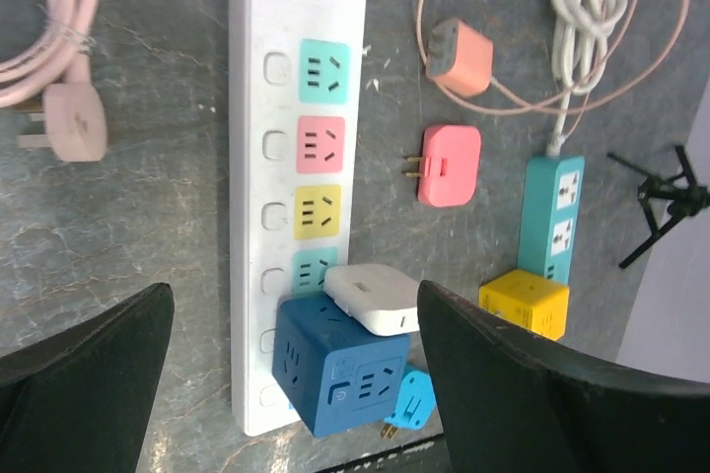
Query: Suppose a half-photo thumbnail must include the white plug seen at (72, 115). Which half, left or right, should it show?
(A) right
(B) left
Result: (B) left
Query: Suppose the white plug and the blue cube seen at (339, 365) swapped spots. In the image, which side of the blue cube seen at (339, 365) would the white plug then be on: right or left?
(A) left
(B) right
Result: (B) right
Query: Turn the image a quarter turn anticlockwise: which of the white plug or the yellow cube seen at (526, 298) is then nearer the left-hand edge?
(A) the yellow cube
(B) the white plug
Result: (B) the white plug
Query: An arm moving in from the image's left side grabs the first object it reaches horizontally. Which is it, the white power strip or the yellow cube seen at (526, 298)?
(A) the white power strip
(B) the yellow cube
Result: (A) the white power strip
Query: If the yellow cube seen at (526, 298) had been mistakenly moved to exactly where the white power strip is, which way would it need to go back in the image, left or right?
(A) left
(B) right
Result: (B) right
